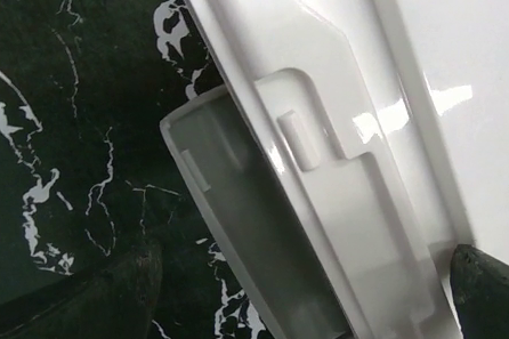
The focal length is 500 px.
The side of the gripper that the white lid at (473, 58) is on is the right.
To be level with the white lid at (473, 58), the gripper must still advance 2.2 cm.
